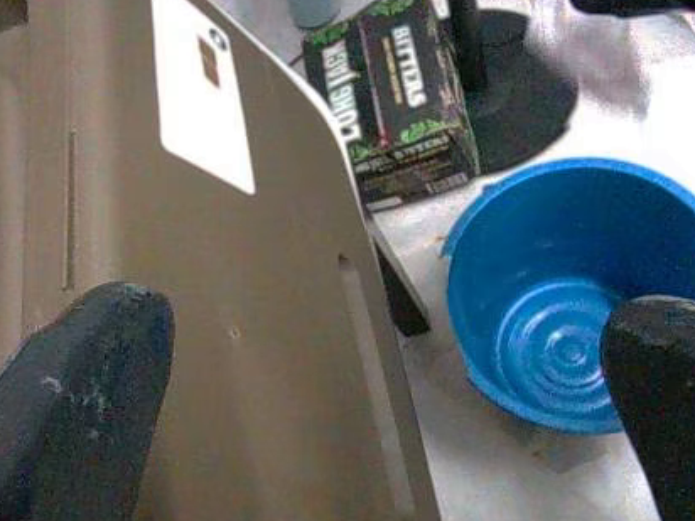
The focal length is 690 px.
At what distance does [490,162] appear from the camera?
3.149 feet

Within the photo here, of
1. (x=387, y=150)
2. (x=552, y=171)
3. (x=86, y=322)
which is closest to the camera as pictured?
(x=86, y=322)

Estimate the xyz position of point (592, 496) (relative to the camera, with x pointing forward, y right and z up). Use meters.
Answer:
(0.774, 0.280, -0.270)

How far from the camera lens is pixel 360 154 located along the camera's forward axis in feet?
2.852

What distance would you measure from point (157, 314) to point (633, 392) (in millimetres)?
65

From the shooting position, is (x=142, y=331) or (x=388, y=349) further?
(x=388, y=349)

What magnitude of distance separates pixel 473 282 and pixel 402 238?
0.223 metres

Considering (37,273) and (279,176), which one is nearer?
(37,273)

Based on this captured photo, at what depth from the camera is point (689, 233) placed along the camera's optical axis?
0.660 metres

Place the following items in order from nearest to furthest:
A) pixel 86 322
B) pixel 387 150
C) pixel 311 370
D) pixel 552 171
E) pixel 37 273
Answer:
pixel 86 322, pixel 37 273, pixel 311 370, pixel 552 171, pixel 387 150

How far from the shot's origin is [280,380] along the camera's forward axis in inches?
9.80

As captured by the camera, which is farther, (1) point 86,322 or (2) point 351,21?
(2) point 351,21

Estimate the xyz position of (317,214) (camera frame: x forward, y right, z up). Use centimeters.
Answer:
(34.1, -1.5, 2.2)

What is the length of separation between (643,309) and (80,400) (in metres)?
0.073

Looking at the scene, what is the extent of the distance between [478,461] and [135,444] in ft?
2.601

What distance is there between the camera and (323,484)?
9.56 inches

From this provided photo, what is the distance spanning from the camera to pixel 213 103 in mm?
291

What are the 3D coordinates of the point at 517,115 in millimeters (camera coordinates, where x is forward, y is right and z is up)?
(975, 238, 204)

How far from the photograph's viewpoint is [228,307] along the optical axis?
0.240 m

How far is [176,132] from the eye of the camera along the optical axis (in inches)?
10.18

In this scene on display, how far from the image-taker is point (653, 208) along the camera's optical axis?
26.90 inches

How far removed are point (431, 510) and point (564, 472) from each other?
0.538m

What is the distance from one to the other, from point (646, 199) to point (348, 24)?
18.61 inches
